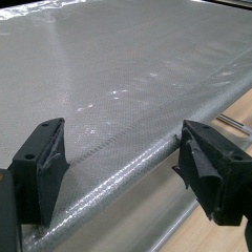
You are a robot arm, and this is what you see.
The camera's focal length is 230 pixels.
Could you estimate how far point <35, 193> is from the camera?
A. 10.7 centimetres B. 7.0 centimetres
B
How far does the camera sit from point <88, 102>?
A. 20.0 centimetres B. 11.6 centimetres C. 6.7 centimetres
A
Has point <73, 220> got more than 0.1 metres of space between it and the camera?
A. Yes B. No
B
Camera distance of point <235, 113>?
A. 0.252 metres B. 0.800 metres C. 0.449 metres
C
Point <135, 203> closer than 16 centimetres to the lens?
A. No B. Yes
A
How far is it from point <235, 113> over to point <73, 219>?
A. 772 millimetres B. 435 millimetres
B
